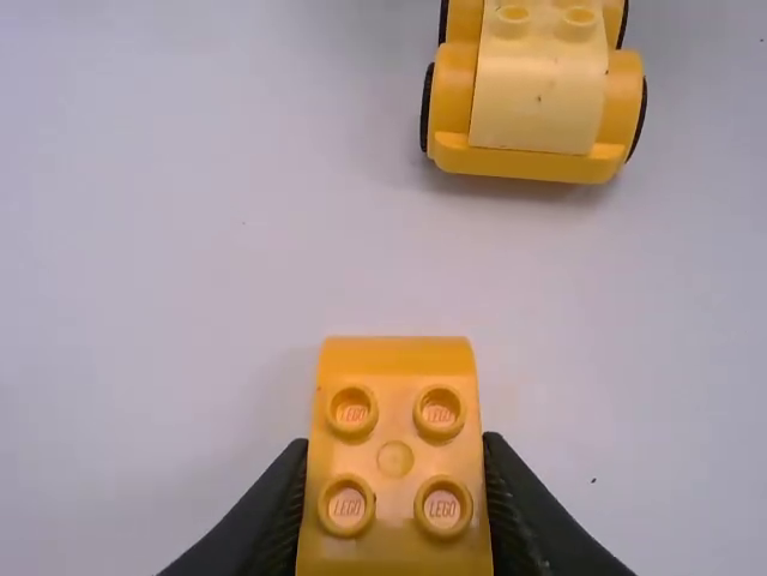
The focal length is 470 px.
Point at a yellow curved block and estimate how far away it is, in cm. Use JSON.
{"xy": [396, 504], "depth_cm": 7.8}
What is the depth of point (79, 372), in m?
0.12
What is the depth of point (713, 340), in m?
0.11
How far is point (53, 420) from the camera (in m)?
0.11
